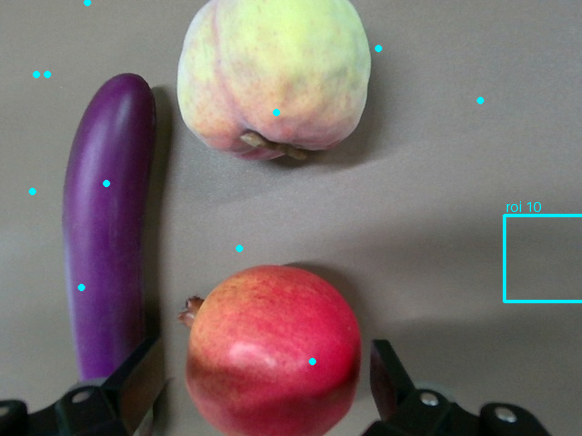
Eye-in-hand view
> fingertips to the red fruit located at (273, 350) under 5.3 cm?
yes
